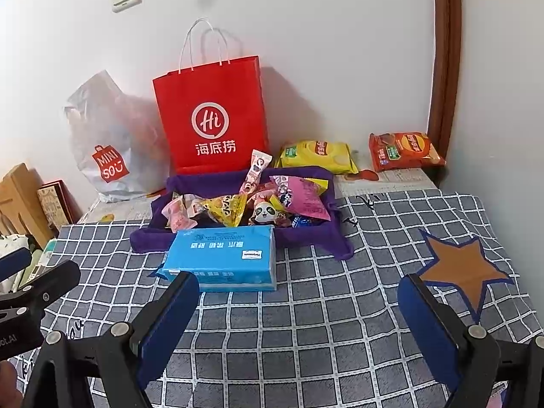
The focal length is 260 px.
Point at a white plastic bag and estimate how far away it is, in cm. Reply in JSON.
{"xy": [118, 142], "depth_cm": 47.5}
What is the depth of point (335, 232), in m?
0.402
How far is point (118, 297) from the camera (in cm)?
33.5
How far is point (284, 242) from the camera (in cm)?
41.7
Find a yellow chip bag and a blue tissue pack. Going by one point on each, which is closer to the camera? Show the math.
Yellow chip bag: at (327, 156), depth: about 60.9 cm
Blue tissue pack: at (228, 260), depth: about 33.4 cm
Depths: 33.4 < 60.9
Closer to the camera: blue tissue pack
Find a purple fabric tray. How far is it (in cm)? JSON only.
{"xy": [154, 237], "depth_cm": 40.3}
